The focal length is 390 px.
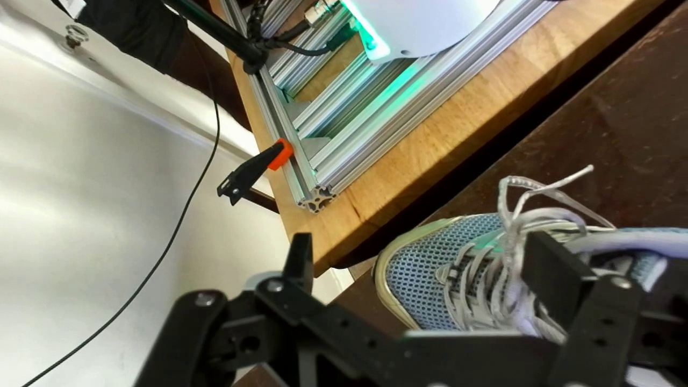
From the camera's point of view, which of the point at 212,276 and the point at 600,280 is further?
the point at 212,276

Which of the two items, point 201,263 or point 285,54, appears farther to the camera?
point 201,263

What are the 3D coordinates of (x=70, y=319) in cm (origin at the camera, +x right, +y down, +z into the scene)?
(-41.3, 18.4, 58.9)

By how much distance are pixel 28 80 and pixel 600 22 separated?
3.508ft

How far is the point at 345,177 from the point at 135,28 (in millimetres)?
874

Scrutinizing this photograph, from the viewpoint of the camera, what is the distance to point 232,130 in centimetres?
145.2

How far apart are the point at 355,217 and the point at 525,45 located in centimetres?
23.9

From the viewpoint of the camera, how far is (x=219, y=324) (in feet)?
0.332

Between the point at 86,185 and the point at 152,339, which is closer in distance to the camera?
the point at 152,339

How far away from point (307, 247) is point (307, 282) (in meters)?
0.016

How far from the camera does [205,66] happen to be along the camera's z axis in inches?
44.72

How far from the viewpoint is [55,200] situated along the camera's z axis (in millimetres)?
711

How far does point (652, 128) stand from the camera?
0.275m

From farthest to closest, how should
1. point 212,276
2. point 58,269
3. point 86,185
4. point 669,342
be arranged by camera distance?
1. point 212,276
2. point 86,185
3. point 58,269
4. point 669,342

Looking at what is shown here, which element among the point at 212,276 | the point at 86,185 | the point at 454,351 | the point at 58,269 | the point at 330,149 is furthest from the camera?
the point at 212,276

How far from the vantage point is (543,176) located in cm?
31.1

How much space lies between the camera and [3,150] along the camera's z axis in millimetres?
703

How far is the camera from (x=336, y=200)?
460mm

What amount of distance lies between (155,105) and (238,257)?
58.1cm

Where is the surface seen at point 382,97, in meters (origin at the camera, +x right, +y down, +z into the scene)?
(0.038, -0.105, 0.418)

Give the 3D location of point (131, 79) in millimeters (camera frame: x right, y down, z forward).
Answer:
(-663, -359, 1214)

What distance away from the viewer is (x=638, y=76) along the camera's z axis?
0.292 meters

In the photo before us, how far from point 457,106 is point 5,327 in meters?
0.630
